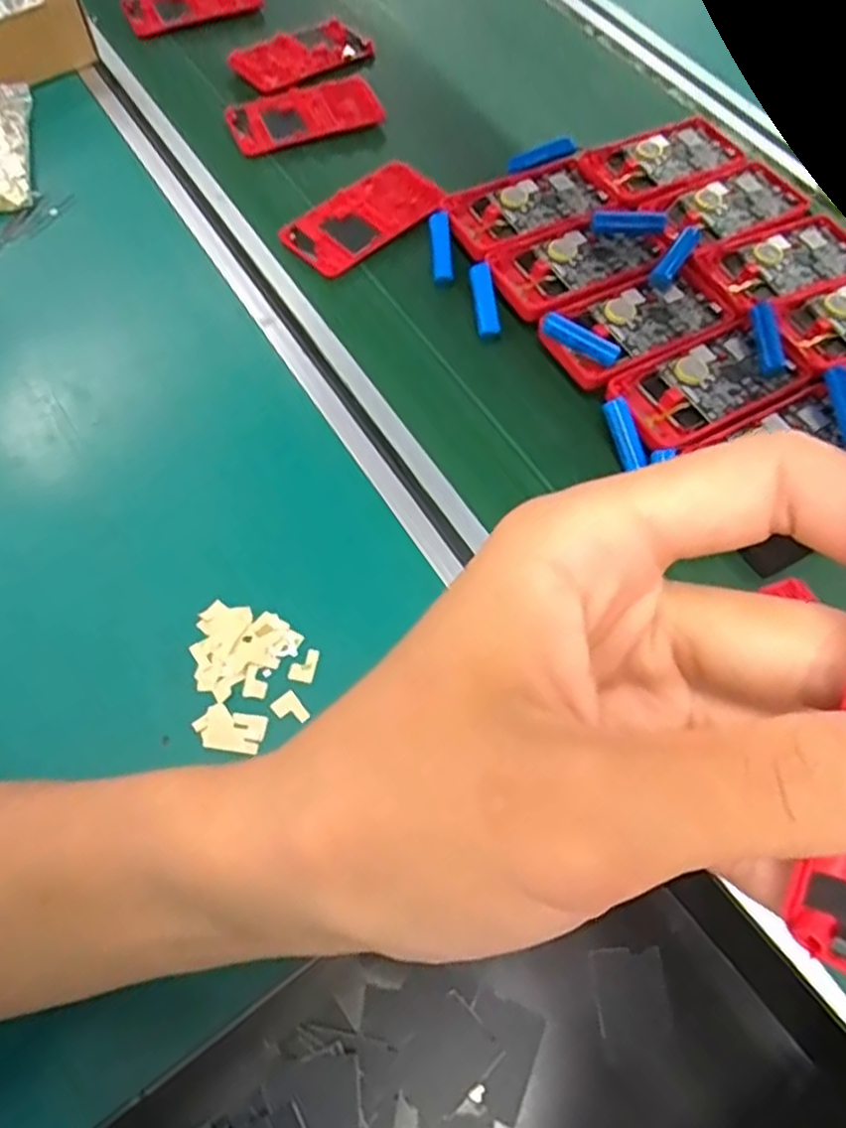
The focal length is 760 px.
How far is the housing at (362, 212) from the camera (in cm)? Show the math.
Edges: (300, 259), (426, 177)
Actual size ≈ 11.2 cm
Size in the image = sqrt((426 - 300)^2 + (259 - 177)^2) = 150 px
Depth = focal length * actual size / size in the image = 760 * 11.2 / 150 = 56.7 cm
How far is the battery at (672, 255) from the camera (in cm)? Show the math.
Edges: (695, 226), (655, 288)
Actual size ≈ 5.1 cm
Size in the image = sqrt((695 - 655)^2 + (288 - 226)^2) = 74 px
Depth = focal length * actual size / size in the image = 760 * 5.1 / 74 = 52.4 cm
